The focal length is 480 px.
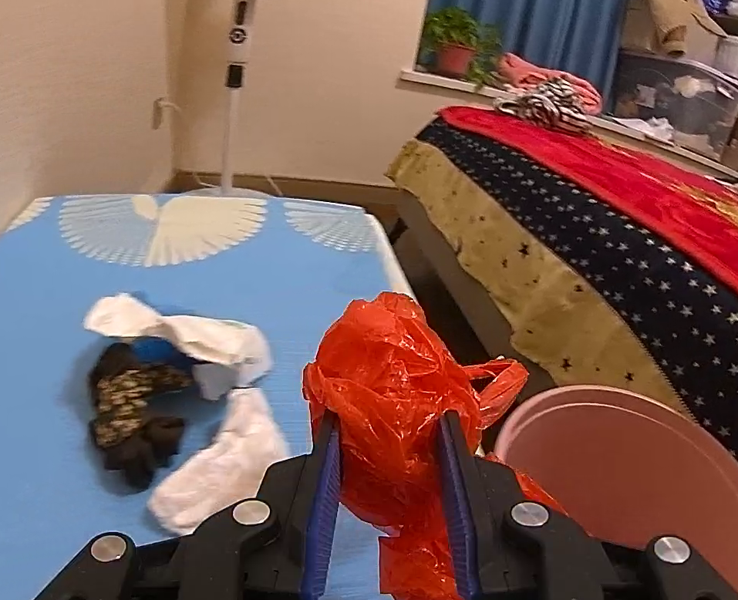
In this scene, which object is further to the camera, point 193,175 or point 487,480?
point 193,175

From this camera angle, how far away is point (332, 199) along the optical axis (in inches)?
64.70

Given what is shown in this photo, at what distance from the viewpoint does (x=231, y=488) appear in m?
0.228

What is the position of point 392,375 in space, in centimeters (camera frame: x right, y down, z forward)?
(0.6, 1.9, 11.8)

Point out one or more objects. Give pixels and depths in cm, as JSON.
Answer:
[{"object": "pink bin", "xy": [632, 489], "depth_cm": 37.9}, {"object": "dark patterned cloth", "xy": [131, 412], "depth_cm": 23.1}, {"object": "crumpled red plastic bag", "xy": [393, 396], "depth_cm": 11.5}]

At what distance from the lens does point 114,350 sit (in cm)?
25.1

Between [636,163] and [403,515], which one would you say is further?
[636,163]

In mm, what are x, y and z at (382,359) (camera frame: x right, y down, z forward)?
(3, 15, 120)

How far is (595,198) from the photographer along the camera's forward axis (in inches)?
21.10

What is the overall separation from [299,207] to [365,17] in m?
1.110

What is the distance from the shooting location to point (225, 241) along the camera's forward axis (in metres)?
0.502

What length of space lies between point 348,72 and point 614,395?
1383 millimetres

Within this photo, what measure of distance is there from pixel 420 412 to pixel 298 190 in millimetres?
1561

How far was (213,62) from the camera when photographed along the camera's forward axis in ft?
4.371

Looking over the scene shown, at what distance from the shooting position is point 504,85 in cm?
171.4

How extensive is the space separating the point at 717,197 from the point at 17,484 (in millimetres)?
1166

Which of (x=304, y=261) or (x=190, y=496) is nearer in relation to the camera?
(x=190, y=496)

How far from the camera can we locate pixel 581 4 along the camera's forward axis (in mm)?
1936
